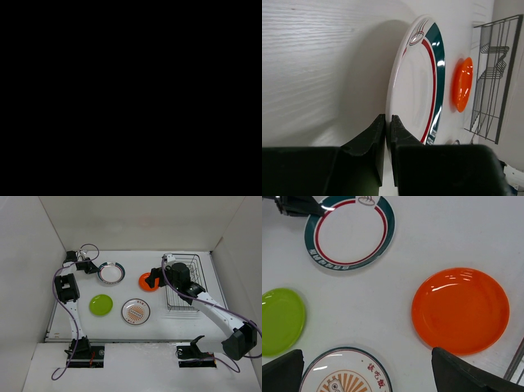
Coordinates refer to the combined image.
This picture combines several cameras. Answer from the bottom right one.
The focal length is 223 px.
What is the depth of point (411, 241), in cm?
44.2
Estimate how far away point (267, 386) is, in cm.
10.0
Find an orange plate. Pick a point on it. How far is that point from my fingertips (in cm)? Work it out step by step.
Where the fingertips would meet: at (367, 353), depth: about 14.9 cm
Orange plate: at (460, 311), depth: about 37.0 cm
Forward = object depth - fingertip depth = 37.0 - 14.9 = 22.1 cm
Right of the fingertips: about 14.8 cm
Down from the fingertips: about -4.2 cm
Straight-line distance = sqrt(forward^2 + right^2 + down^2) = sqrt(22.1^2 + 14.8^2 + (-4.2)^2) = 26.9 cm
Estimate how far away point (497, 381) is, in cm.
8.6
